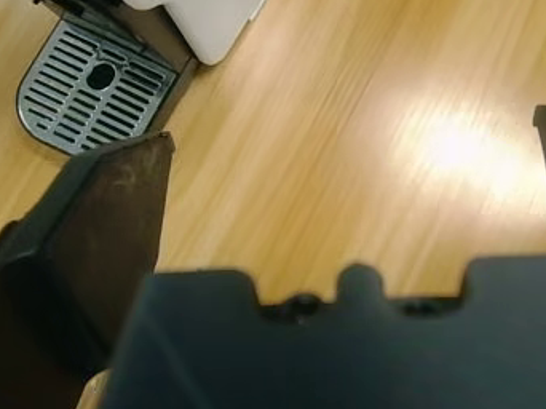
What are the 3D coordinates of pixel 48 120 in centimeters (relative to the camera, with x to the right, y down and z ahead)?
(-13.8, -5.3, 31.7)

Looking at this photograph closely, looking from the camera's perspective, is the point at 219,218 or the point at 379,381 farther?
the point at 219,218

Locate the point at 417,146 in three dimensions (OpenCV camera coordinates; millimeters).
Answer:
(101, -41, 320)

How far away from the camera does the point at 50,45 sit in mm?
320

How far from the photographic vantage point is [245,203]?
0.327 metres

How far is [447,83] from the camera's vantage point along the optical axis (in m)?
0.322

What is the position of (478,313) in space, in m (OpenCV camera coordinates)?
(0.022, 0.012, 0.050)

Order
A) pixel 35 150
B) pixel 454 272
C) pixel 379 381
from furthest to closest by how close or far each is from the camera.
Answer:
pixel 35 150 > pixel 454 272 > pixel 379 381

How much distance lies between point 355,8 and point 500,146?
0.477 feet

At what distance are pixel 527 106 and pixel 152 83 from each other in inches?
10.20

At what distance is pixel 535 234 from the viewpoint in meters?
0.306

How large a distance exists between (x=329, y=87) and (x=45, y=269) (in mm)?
275

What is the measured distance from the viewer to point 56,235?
0.275ft

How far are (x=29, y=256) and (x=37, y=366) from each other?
0.062ft

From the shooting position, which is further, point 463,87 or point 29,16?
point 29,16

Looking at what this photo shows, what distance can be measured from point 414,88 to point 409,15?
0.057m

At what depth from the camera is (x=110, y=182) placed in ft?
0.329

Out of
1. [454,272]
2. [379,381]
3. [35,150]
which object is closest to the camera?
[379,381]

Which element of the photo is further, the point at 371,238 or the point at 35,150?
the point at 35,150

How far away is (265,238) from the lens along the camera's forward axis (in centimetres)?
32.4

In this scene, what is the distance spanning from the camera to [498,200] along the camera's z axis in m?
0.311

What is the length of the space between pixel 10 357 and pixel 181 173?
10.19 inches

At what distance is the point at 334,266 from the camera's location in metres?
0.318
